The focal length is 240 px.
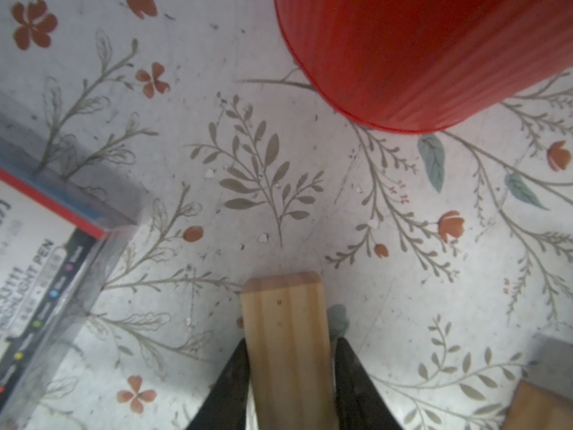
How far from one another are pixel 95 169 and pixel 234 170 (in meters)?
0.052

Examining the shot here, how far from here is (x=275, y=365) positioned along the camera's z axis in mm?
83

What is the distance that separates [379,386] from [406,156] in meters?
0.090

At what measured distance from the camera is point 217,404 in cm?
6.4

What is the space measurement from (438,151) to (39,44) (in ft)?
0.512

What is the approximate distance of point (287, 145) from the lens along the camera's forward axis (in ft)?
0.312

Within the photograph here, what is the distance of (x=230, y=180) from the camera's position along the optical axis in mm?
95

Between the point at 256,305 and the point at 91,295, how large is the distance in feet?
0.206

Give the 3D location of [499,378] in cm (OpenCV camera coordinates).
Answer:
(9.2, 6.6, 10.2)

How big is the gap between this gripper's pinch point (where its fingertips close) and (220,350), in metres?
0.029

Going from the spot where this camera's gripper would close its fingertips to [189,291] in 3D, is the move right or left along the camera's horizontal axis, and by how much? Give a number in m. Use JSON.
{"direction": "left", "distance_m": 0.040}

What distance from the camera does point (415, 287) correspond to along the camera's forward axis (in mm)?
99

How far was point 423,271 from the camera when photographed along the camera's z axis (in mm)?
99

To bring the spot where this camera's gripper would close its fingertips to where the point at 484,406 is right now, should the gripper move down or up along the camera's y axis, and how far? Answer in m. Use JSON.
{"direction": "down", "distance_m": 0.027}

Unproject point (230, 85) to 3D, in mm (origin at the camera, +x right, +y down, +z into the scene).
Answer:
(-21, -47, 93)

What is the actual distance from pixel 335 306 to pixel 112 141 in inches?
4.15

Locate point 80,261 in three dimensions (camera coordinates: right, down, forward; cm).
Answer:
(-6.5, 1.4, 7.9)

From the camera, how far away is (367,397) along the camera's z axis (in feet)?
0.215

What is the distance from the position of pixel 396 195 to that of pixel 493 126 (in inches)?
1.90

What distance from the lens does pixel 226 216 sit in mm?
96

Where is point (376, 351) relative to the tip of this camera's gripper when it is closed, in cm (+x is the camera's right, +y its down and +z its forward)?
(3.6, 0.3, 0.6)

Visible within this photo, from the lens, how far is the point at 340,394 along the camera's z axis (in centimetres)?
8.2
